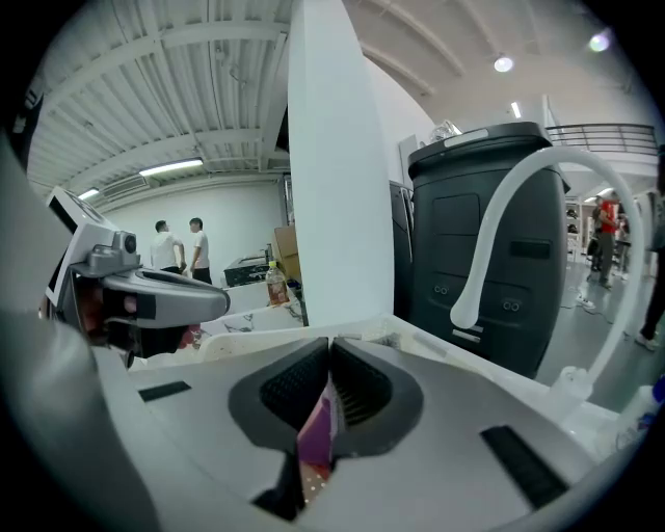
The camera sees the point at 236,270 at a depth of 1.3 m.
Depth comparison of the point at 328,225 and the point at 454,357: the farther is the point at 328,225.
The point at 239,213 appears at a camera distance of 3.2 m.
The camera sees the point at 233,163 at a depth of 2.7 m.
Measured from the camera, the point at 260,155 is 2.5 m away.
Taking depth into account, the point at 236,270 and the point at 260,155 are 2.5 m apart.
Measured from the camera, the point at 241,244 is 3.3 m away.
